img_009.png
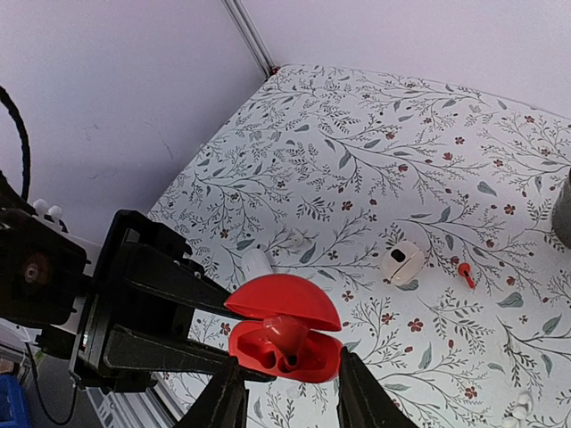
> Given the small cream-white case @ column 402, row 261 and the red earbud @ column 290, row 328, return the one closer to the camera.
red earbud
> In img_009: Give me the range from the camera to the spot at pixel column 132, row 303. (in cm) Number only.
13.8
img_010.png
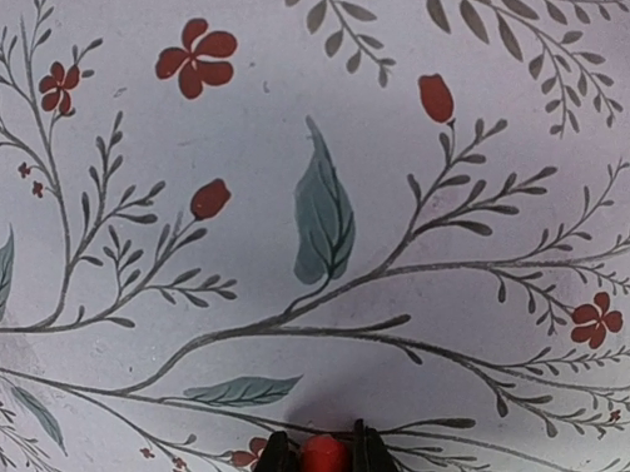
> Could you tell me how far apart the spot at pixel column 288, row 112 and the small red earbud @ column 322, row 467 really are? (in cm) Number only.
7.3
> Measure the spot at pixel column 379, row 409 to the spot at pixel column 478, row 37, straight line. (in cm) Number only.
8.2
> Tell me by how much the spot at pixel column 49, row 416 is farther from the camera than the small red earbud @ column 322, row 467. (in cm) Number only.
2.4
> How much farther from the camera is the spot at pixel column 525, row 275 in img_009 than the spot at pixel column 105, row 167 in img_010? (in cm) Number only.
19.4
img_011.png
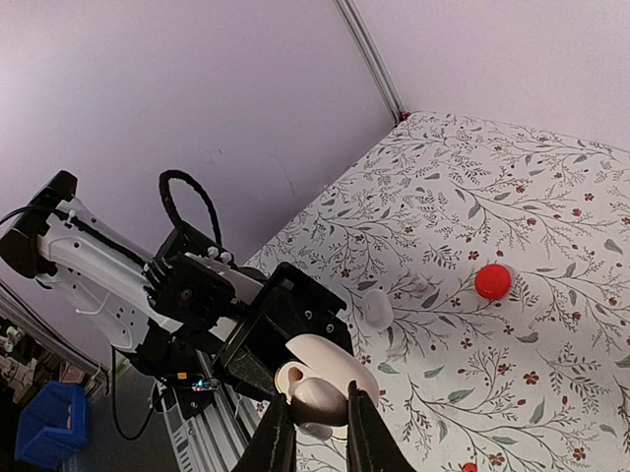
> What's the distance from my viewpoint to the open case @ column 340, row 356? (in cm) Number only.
14.3
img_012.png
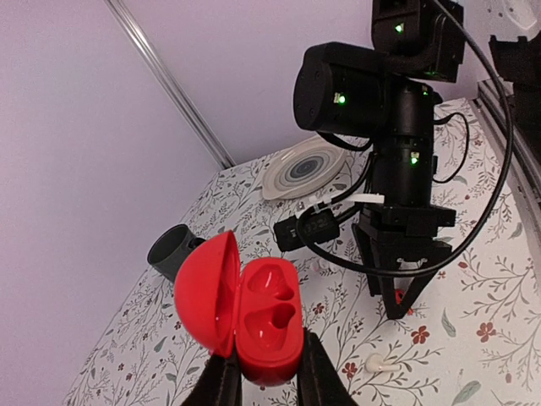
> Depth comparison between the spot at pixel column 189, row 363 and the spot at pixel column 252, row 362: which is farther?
spot at pixel column 189, row 363
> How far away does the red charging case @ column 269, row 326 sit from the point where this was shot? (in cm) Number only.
8.8
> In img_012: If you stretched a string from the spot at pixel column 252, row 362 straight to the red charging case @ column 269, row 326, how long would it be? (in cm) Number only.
1.5
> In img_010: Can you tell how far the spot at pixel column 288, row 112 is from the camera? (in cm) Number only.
8.0
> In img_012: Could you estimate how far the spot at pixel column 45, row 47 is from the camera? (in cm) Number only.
46.9
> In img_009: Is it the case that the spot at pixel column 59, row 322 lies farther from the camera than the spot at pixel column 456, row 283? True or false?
False
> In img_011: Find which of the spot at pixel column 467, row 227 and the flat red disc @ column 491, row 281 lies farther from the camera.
spot at pixel column 467, row 227
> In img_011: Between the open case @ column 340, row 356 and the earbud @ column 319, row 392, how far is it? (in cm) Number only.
5.7
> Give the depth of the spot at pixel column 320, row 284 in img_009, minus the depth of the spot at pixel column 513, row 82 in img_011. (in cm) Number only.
-12.3
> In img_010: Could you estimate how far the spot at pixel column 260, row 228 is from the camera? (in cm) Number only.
8.5
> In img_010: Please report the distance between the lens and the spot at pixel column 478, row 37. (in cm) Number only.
7.3
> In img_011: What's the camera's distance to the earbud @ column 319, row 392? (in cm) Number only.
8.8
